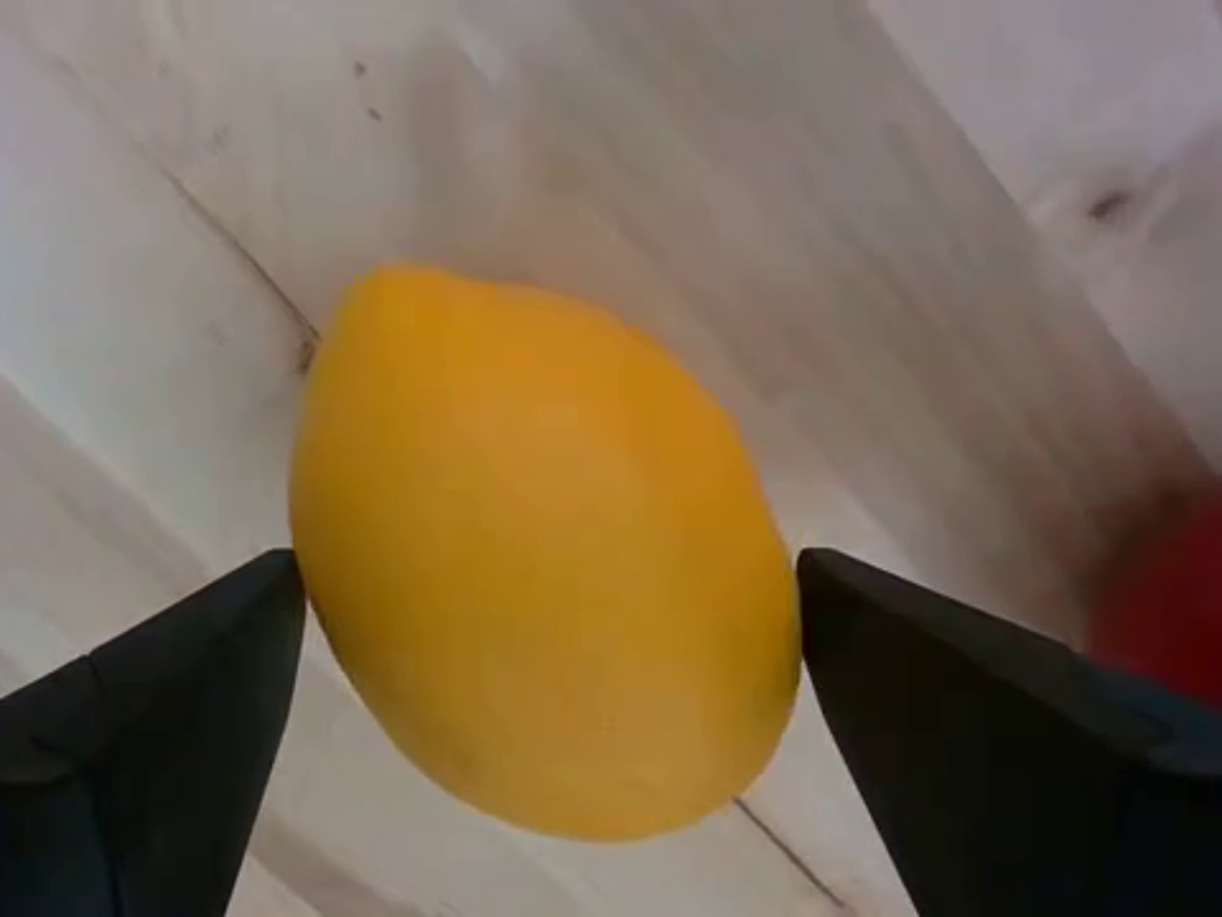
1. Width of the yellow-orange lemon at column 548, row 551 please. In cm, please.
6.3
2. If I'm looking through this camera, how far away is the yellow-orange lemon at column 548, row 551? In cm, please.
8.9
